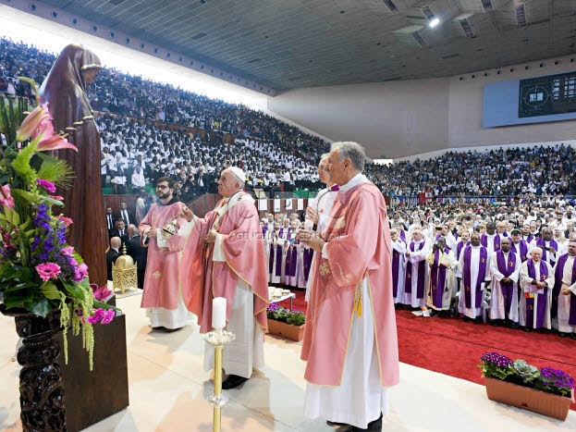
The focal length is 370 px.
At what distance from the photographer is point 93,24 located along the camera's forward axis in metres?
17.5

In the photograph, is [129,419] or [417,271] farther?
[417,271]

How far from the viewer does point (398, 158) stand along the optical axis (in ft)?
95.0

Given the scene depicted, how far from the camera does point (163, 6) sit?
52.7 ft

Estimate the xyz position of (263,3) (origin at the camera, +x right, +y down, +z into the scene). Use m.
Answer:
(-1.04, -8.89, 15.62)

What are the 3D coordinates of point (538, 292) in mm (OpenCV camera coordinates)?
(4239, 1298, 6340)

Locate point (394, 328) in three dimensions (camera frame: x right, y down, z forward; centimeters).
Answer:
(81, 86, 285)

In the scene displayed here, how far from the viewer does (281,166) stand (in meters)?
21.0

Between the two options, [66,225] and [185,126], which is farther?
[185,126]

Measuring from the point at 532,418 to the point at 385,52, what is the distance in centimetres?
2153

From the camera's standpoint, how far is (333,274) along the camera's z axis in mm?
2732

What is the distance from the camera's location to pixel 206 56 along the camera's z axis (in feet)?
74.6

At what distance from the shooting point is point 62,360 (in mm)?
2662

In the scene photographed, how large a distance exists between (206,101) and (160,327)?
2087cm

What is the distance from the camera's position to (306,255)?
29.9 ft

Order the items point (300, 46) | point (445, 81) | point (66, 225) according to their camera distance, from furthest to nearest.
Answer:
point (445, 81), point (300, 46), point (66, 225)

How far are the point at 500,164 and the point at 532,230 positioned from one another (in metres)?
16.2

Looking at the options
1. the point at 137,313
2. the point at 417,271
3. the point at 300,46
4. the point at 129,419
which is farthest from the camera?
the point at 300,46

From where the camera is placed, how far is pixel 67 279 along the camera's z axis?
1742 mm

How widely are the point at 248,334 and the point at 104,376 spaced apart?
1.30 metres

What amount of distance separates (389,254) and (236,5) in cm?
1615

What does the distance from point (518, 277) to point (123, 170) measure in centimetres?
1061

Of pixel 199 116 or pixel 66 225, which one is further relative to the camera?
pixel 199 116
